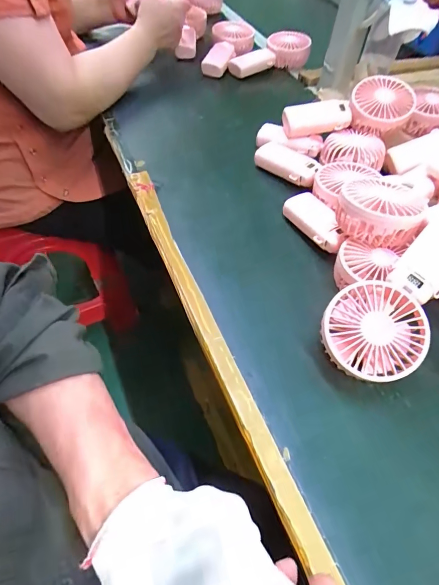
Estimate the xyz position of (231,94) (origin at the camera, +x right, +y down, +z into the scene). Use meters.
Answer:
(0.025, -0.409, 0.765)

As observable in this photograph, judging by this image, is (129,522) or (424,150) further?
(424,150)

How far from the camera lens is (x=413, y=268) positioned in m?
0.342

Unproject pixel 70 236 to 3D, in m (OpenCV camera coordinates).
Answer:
(-0.326, -0.122, 0.812)

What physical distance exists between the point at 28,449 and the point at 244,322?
22.3 cm

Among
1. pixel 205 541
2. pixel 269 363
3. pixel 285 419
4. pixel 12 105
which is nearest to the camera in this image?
pixel 205 541

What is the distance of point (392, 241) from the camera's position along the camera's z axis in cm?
38.3

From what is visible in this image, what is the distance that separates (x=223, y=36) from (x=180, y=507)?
0.845 meters

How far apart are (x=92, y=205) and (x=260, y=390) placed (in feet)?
1.808

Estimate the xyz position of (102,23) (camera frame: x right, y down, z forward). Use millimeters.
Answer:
(-250, -574, 793)

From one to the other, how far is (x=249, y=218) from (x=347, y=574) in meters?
0.368

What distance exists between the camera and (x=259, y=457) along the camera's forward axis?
0.300 metres

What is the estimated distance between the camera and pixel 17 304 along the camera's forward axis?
0.286 m

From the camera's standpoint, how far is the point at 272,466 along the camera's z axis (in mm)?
295

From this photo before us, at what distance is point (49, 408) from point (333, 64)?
2.271ft

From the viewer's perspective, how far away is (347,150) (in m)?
0.516

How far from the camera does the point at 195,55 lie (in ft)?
2.515

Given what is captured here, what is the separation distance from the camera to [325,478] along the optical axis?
0.299 metres

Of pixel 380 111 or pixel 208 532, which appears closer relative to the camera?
pixel 208 532

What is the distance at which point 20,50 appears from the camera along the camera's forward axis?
1.756ft

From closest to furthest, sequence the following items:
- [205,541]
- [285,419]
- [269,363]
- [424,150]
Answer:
[205,541] < [285,419] < [269,363] < [424,150]

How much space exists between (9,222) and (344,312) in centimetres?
66.9
